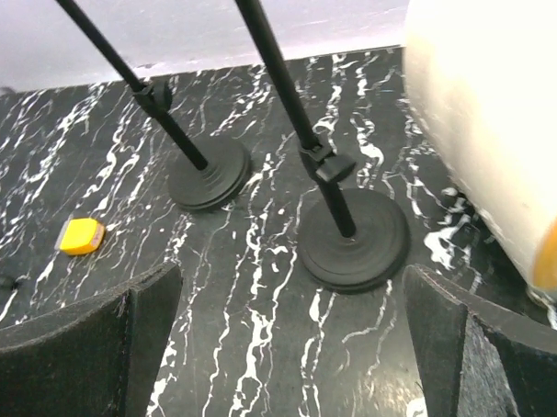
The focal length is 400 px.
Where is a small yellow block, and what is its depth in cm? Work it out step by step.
Position in the image: (81, 238)
Opposite edges: (75, 255), (87, 218)
Apparent span = sqrt((87 - 75)^2 + (255 - 218)^2) = 39 px
Real span: about 4.8 cm
Depth = focal length * real span / apparent span = 400 * 4.8 / 39 = 49.2 cm
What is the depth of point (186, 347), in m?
0.397
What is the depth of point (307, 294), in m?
0.387
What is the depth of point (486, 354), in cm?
8.2
